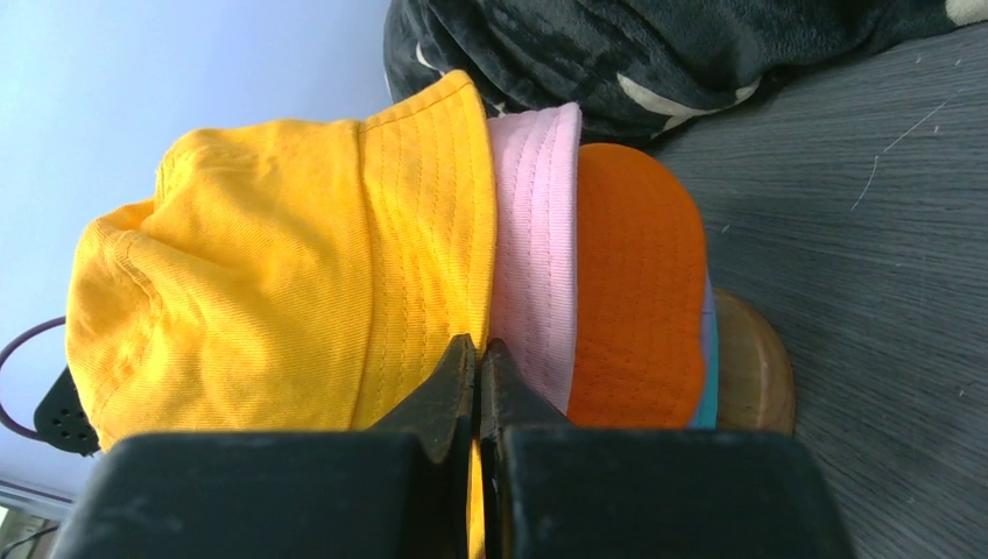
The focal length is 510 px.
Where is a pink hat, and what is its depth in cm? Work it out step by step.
Location: (533, 136)
Opposite edges: (495, 258), (576, 258)
Size in the image = 576 - 495 = 81 px
True size ≈ 2.3 cm
Distance from the camera = focal length · true size / size in the image = 510 · 2.3 / 81 = 14.5 cm
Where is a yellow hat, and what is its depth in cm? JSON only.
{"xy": [276, 291], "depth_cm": 14.5}
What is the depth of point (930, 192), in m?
0.210
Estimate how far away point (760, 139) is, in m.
0.322
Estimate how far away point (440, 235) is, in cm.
14.2
